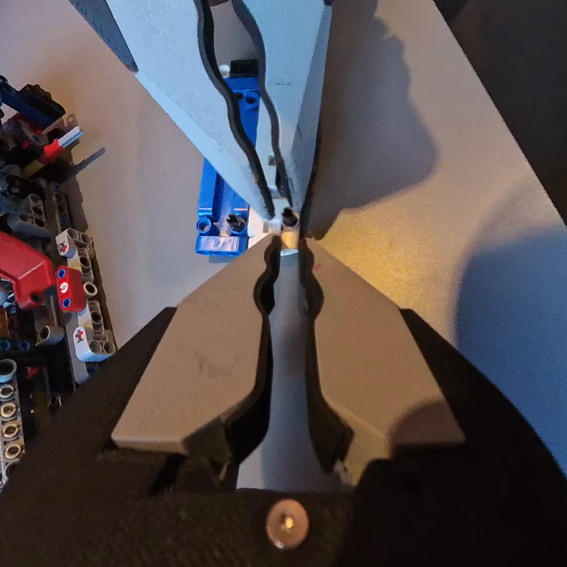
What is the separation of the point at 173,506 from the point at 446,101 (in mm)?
165

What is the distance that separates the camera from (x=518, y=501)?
56 mm

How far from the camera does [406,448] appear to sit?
0.064 metres

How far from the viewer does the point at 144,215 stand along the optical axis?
19.3 centimetres

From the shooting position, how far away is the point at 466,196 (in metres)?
0.135

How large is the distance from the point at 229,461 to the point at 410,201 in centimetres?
11.6

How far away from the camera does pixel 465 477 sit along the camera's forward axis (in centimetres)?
5.9

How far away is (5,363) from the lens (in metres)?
0.152

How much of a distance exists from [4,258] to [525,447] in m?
0.211

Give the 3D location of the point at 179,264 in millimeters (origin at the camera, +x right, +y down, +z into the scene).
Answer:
(-51, -10, 178)

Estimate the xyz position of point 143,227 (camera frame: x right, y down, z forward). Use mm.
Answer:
(-74, -31, 191)

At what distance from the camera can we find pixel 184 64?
0.354 feet

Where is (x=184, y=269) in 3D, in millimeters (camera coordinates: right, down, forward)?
(-48, -8, 176)

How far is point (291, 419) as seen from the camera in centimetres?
14.3

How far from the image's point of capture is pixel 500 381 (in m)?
0.120
